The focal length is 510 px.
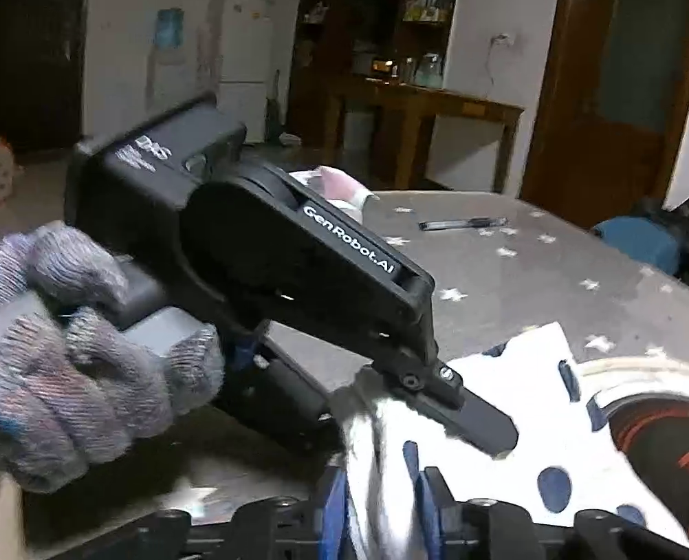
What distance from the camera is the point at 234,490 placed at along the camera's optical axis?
218 millimetres

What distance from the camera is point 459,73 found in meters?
3.008

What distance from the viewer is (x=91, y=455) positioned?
0.468 ft

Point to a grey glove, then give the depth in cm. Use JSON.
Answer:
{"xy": [84, 361], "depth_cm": 13.6}

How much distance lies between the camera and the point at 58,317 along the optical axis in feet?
0.471

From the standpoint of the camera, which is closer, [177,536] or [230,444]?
[177,536]

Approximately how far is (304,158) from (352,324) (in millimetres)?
4136

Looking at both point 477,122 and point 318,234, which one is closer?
point 318,234

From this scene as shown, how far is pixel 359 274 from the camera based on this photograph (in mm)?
154

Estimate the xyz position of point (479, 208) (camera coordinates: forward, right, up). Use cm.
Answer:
(73.7, 19.7, 10.8)

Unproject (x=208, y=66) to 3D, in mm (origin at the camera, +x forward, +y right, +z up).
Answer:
(4323, -1260, 1991)

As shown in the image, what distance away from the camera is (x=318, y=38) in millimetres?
4473

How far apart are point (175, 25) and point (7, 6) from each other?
1665mm

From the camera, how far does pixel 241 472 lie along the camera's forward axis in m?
0.229

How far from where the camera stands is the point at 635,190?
216.4 cm

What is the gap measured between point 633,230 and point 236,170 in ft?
5.053

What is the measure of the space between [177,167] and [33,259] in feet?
0.196

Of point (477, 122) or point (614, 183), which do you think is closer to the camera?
point (614, 183)
